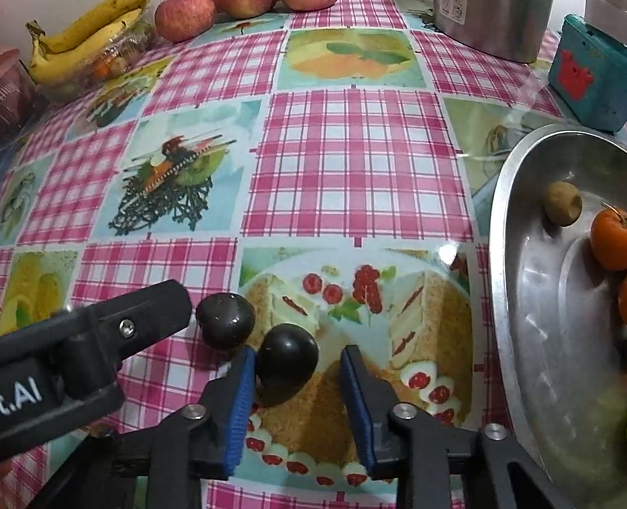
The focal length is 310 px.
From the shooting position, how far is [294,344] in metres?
0.111

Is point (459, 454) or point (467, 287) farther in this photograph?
point (467, 287)

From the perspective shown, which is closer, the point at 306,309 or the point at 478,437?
the point at 478,437

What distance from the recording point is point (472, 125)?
0.172m

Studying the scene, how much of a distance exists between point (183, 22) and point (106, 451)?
39.7 centimetres

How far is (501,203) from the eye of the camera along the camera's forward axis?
0.112 metres

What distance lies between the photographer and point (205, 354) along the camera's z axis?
133 millimetres

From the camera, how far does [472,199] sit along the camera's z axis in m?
0.150

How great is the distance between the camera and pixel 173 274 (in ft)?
0.501

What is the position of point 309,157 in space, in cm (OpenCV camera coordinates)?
(-0.2, -5.6, 17.2)

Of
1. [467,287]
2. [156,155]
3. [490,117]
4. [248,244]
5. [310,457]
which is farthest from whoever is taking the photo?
[156,155]

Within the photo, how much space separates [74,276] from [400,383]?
8.22 inches

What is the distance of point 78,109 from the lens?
10.37 inches

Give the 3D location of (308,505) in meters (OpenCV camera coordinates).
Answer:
(0.000, 0.106, 0.098)

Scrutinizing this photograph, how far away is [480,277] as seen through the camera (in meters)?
0.132

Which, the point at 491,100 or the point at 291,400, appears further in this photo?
the point at 491,100

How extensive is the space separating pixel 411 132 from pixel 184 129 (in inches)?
6.25

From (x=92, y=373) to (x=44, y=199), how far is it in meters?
0.264

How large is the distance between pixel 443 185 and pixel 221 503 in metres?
0.195

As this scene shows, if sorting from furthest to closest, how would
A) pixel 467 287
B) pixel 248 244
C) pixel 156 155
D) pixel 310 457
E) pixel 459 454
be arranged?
pixel 156 155
pixel 248 244
pixel 467 287
pixel 310 457
pixel 459 454

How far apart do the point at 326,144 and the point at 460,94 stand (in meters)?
0.114

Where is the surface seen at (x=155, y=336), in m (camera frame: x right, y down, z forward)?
(-0.048, 0.025, 0.083)

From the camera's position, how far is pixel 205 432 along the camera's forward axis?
68mm
